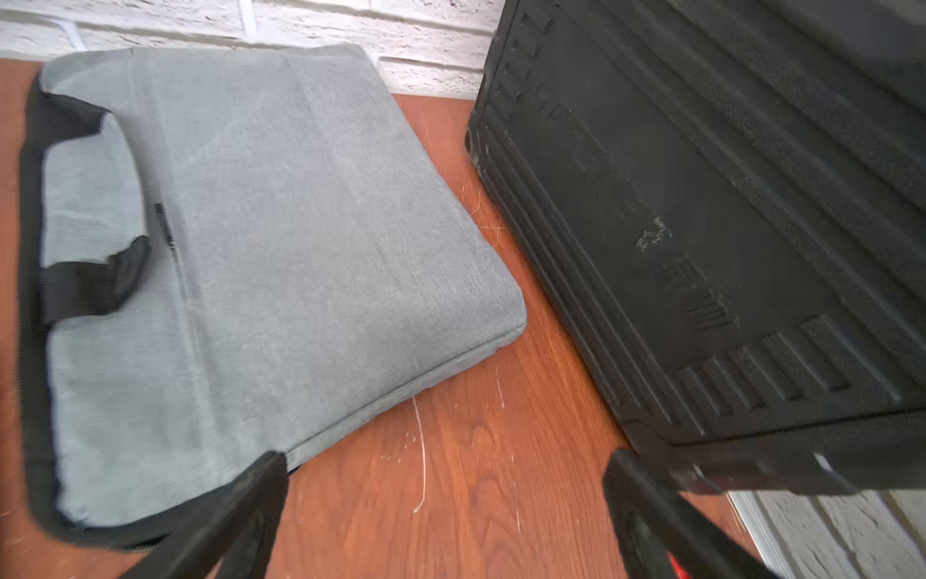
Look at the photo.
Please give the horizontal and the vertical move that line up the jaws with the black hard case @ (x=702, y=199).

Depth aside, aligning with the black hard case @ (x=702, y=199) needs a move of 13 centimetres right and 5 centimetres up.

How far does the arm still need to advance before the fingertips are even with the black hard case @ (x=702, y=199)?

The forward offset of the black hard case @ (x=702, y=199) from the gripper's fingertips along the gripper's pointing direction is 11 centimetres.

